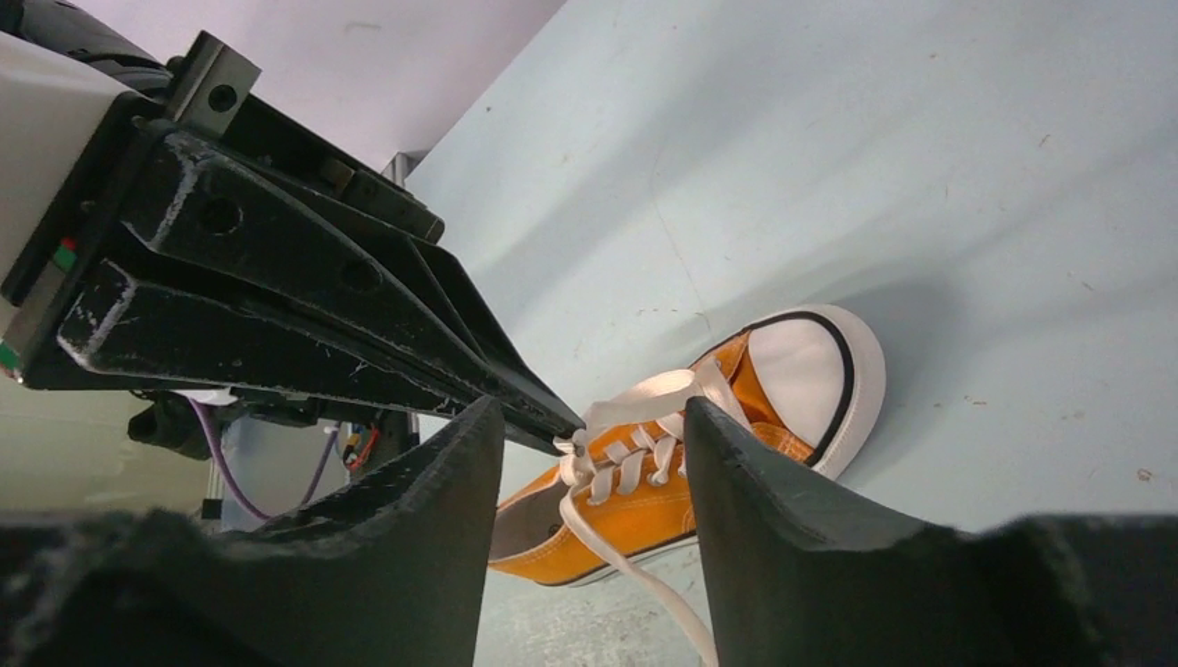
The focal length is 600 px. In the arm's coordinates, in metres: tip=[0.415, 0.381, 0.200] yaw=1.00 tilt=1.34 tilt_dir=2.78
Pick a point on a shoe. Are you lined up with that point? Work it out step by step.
Shoe: pixel (791, 375)
Where the gripper would land, going straight down: (865, 481)
Gap right in the picture ≈ -0.009 m
Gap up in the picture ≈ 0.044 m
Picture right, in the arm's axes = (cos(yaw), sin(yaw)) = (cos(1.00), sin(1.00)) = (0.540, 0.841)
Picture up, in the arm's axes = (-sin(yaw), cos(yaw)) = (-0.841, 0.540)
Move = gap right × picture right + gap up × picture up = -0.009 × (0.540, 0.841) + 0.044 × (-0.841, 0.540) = (-0.042, 0.016) m
Goal = tip + move = (0.415, 0.381) + (-0.042, 0.016) = (0.373, 0.397) m
Length of the move = √((-0.042)² + 0.016²) = 0.045 m
Lined up (within 0.02 m)? 0.045 ≥ 0.02, so no
